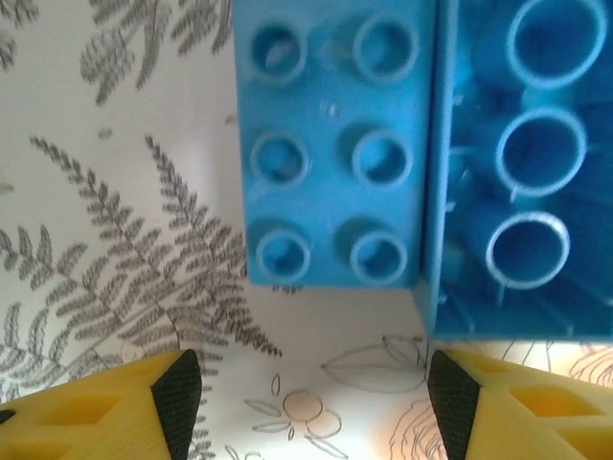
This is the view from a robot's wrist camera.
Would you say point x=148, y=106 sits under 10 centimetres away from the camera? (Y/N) Y.
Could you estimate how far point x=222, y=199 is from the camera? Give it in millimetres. About 86 millimetres.
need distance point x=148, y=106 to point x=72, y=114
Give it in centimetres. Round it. About 2 centimetres.
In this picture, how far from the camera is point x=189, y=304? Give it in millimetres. About 94 millimetres.
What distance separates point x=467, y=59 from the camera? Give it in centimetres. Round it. About 6 centimetres.
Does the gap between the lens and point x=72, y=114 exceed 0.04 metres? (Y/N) Y.
